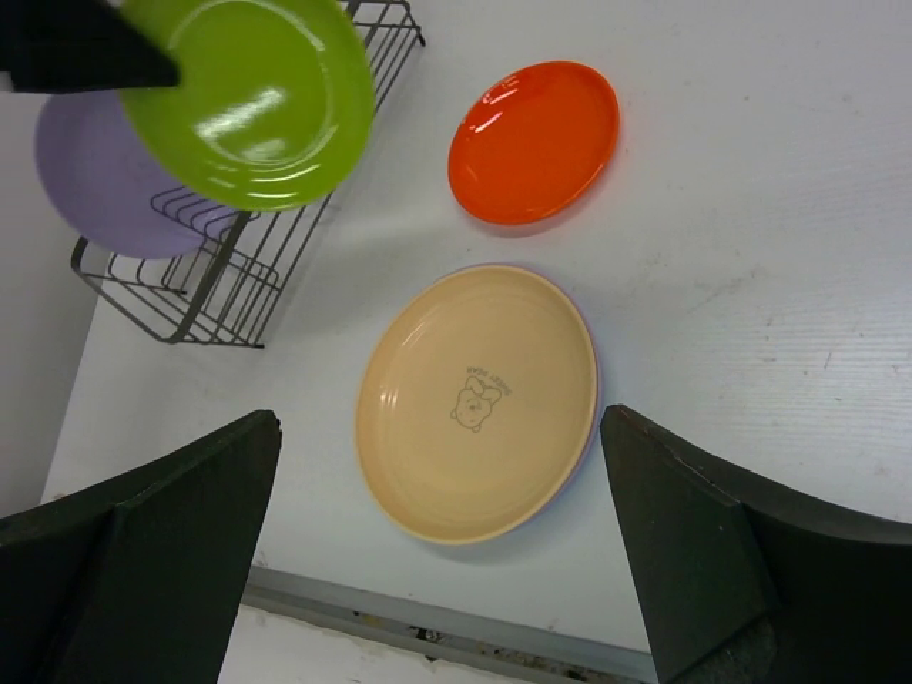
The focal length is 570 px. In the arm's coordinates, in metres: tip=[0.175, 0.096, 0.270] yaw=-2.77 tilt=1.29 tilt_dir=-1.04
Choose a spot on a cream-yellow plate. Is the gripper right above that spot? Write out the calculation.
Cream-yellow plate: at (479, 388)
Going straight down, the gripper lands at: (650, 500)
Error right in the image ≈ -0.107 m
Error up in the image ≈ 0.084 m
Image right, in the arm's axes = (cos(yaw), sin(yaw)) = (cos(-2.77), sin(-2.77)) = (-0.932, -0.363)
Image up, in the arm's axes = (-sin(yaw), cos(yaw)) = (0.363, -0.932)
Move = error right × image right + error up × image up = -0.107 × (-0.932, -0.363) + 0.084 × (0.363, -0.932) = (0.130, -0.039) m
Goal = tip + move = (0.175, 0.096) + (0.130, -0.039) = (0.305, 0.057) m
Length of the move = √(0.130² + (-0.039)²) = 0.136 m
Lined up (within 0.02 m)? 0.136 ≥ 0.02, so no
